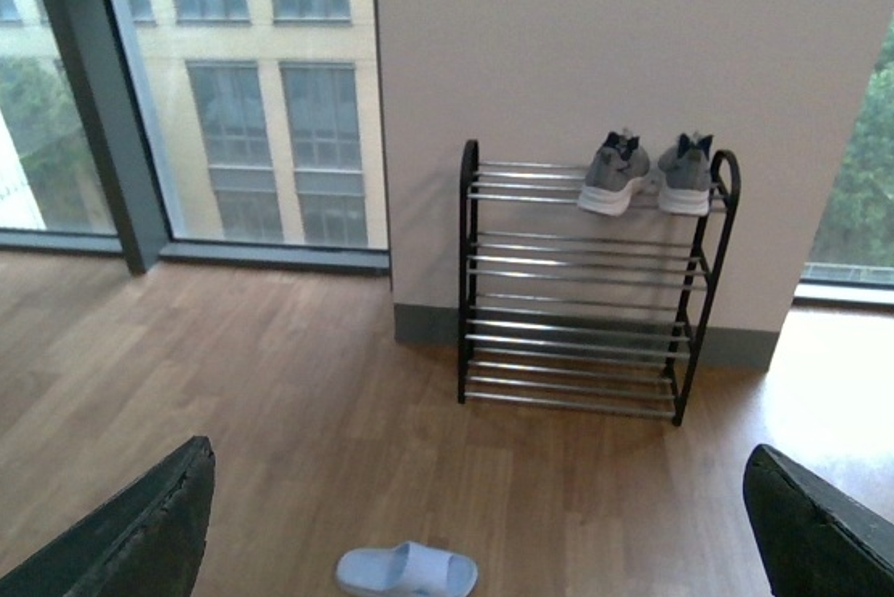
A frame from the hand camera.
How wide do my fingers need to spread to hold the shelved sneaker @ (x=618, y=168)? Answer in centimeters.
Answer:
9.8
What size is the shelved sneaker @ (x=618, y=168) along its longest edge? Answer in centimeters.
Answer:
13.9
